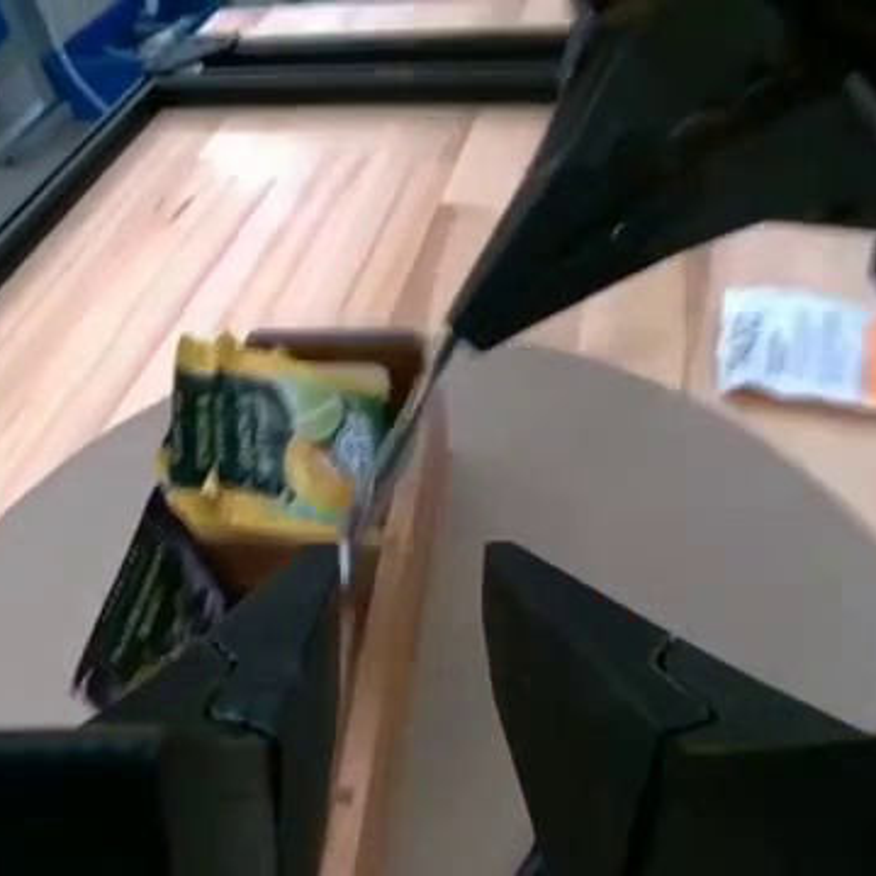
The straight-line distance between the gripper tips and the yellow-green packet at [264, 439] is 6 inches.
